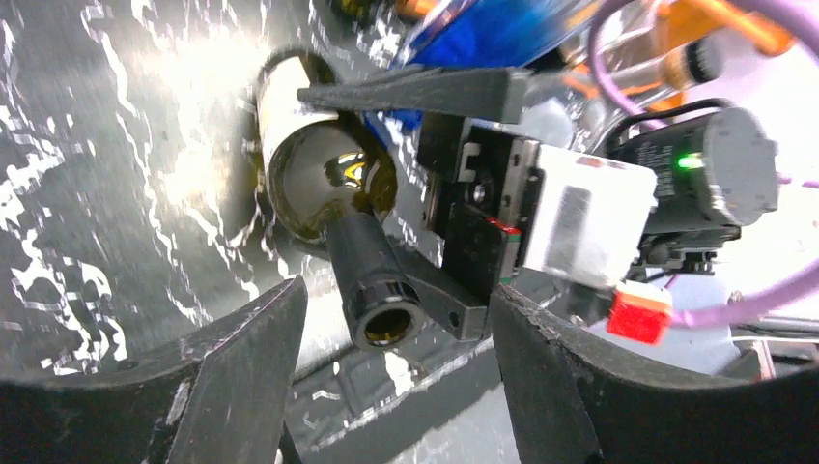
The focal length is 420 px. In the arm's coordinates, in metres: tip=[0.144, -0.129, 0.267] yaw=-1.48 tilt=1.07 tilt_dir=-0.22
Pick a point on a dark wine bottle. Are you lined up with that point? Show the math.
Dark wine bottle: at (331, 184)
Where the gripper would land if it went straight down: (392, 285)
Gap right in the image: about 0.000 m
Gap up in the image: about 0.051 m
Image right, in the arm's axes = (cos(yaw), sin(yaw)) = (cos(-1.48), sin(-1.48)) = (0.091, -0.996)
Image up, in the arm's axes = (-sin(yaw), cos(yaw)) = (0.996, 0.091)
Move = gap right * image right + gap up * image up = 0.000 * (0.091, -0.996) + 0.051 * (0.996, 0.091) = (0.051, 0.005) m
Goal = tip + move = (0.144, -0.129) + (0.051, 0.005) = (0.195, -0.124) m
Distance to move = sqrt(0.051^2 + 0.005^2) = 0.051 m
Lined up (within 0.02 m)? 0.051 >= 0.02, so no
